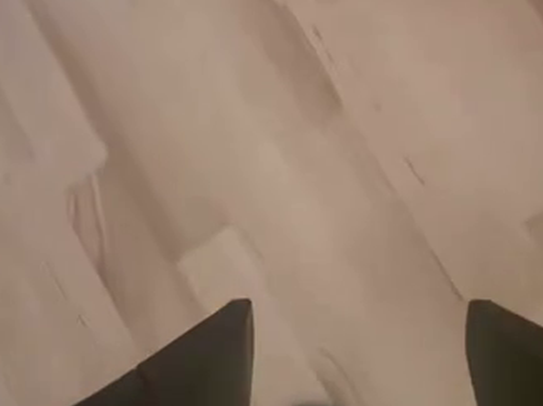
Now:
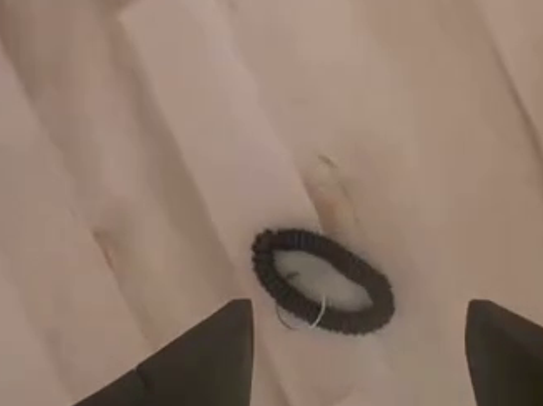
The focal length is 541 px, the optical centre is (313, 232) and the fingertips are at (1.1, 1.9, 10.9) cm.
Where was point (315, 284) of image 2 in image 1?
out of view
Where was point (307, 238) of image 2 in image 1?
out of view
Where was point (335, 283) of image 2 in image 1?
out of view
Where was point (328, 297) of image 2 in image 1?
out of view
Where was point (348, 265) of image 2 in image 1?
out of view
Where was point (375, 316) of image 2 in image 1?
out of view
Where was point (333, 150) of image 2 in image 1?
[334, 349]
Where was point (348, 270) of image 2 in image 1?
out of view
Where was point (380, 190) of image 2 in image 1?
[372, 375]
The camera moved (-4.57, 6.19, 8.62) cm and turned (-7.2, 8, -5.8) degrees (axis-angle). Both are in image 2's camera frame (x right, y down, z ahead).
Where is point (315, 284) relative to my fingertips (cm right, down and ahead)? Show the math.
Same point in image 1: out of view, so can't triangulate
Depth by eye ≈ 24.2 cm
Right of the camera = (x - centre x) * depth / focal length = (315 - 313) * 24.2 / 541 = 0.1 cm
Down from the camera = (y - centre y) * depth / focal length = (284 - 232) * 24.2 / 541 = 2.3 cm
Offset = (right, down, depth) - fingertips = (0.1, 2.3, 24.2) - (1.1, 1.9, 10.9) = (-1.0, 0.4, 13.3) cm
Between the fingers? no
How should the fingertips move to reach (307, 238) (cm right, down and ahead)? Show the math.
Same point in image 1: out of view, so can't triangulate
Depth by eye ≈ 23.4 cm
Right of the camera = (x - centre x) * depth / focal length = (307 - 313) * 23.4 / 541 = -0.3 cm
Down from the camera = (y - centre y) * depth / focal length = (238 - 232) * 23.4 / 541 = 0.3 cm
Offset = (right, down, depth) - fingertips = (-0.3, 0.3, 23.4) - (1.1, 1.9, 10.9) = (-1.4, -1.6, 12.5) cm
Between the fingers? no
